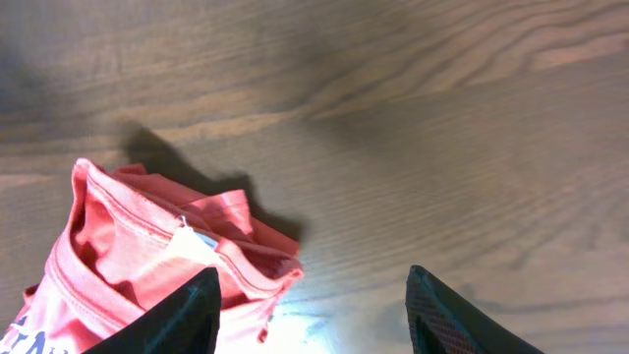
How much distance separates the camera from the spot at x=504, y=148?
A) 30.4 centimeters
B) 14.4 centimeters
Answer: A) 30.4 centimeters
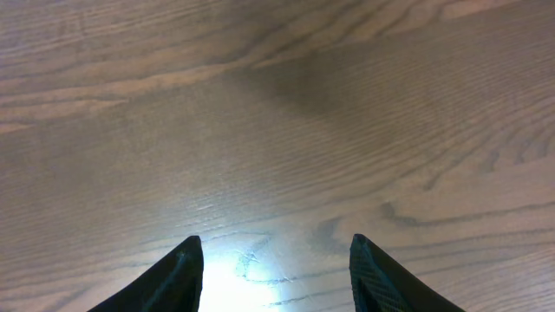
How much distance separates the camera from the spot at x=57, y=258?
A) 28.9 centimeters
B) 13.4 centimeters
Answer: A) 28.9 centimeters
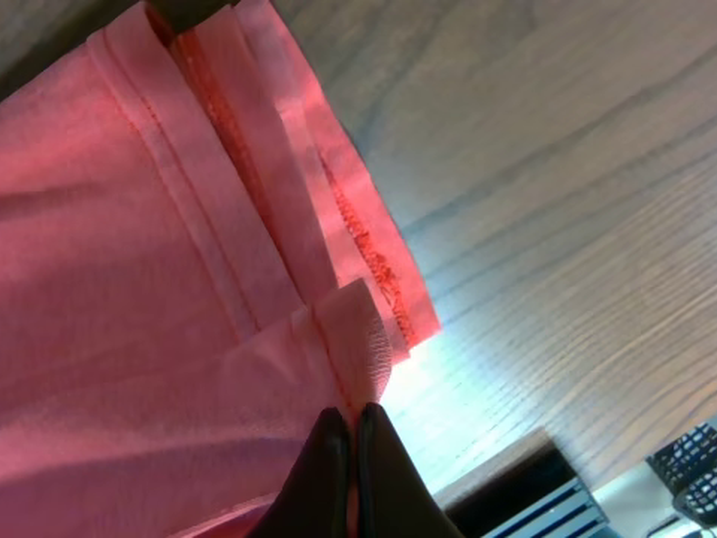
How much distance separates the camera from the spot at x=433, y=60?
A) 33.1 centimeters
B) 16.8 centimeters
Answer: B) 16.8 centimeters
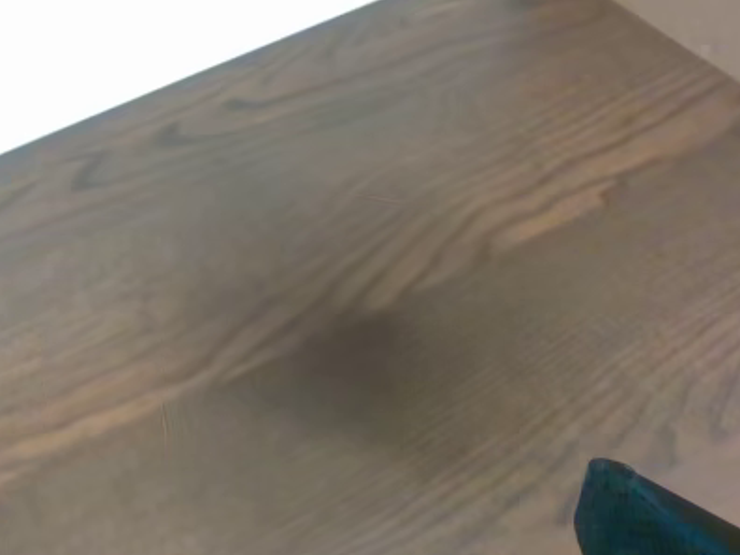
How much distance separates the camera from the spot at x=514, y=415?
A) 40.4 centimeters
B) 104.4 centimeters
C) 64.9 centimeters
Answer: A) 40.4 centimeters
